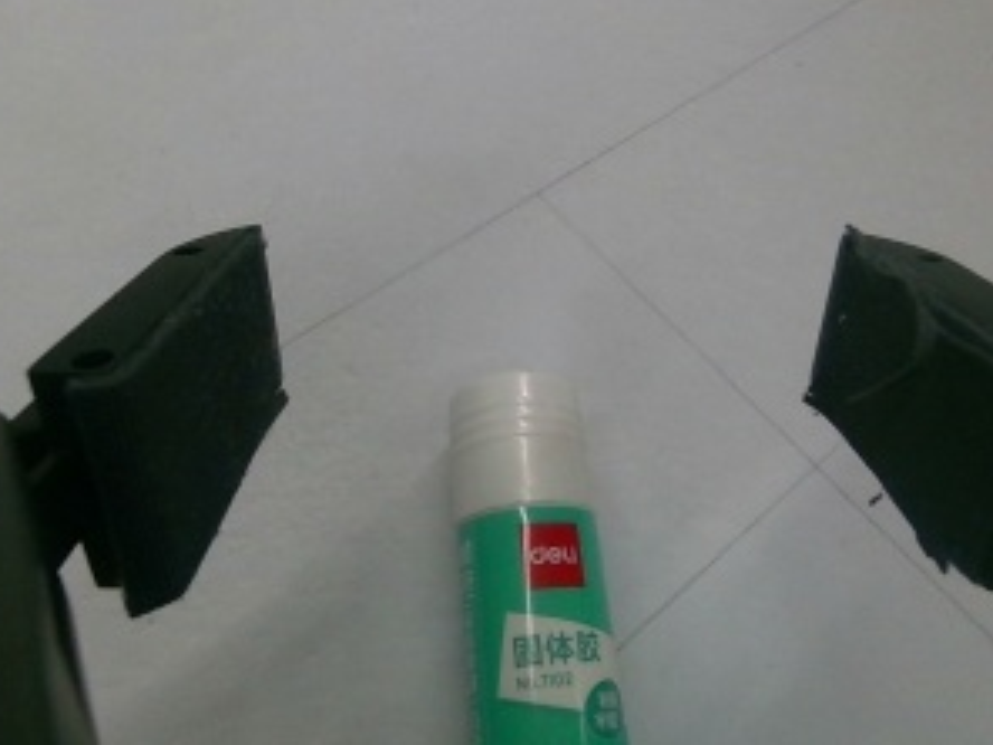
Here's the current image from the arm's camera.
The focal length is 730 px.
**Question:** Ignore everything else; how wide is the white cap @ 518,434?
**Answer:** Approximately 23 mm

